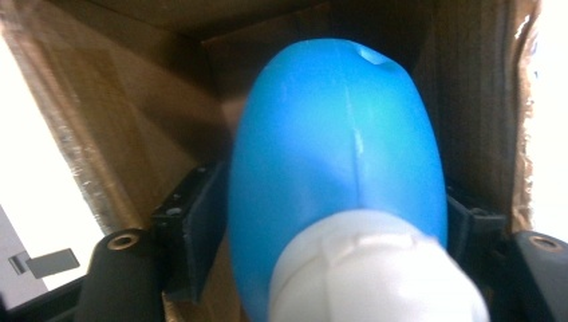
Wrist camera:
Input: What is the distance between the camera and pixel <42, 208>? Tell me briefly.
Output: Maybe 0.27 metres.
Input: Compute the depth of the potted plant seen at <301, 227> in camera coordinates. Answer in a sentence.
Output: I can't see the potted plant here.
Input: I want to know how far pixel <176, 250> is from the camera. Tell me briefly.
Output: 0.07 metres.
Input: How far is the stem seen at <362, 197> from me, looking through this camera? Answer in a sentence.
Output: I don't see the stem anywhere in the frame.
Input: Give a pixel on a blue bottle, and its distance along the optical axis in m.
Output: <335, 154>, 0.07 metres
